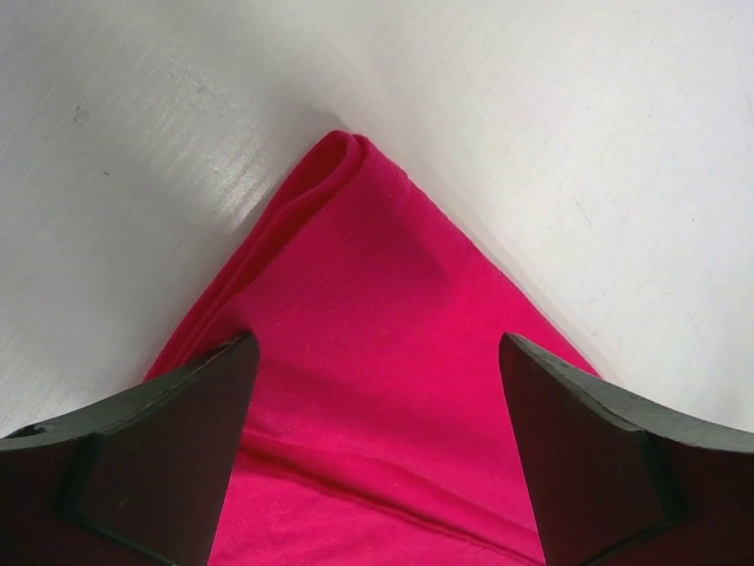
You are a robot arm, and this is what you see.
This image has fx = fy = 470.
What is the lateral distance, with direction, from the gripper tips to the shirt at x=377, y=308? Reply in plain English.
0.003 m to the right, approximately.
Teleop check — nudging the hand 0.029 m forward, would it still be short of the shirt at x=377, y=308?
No.
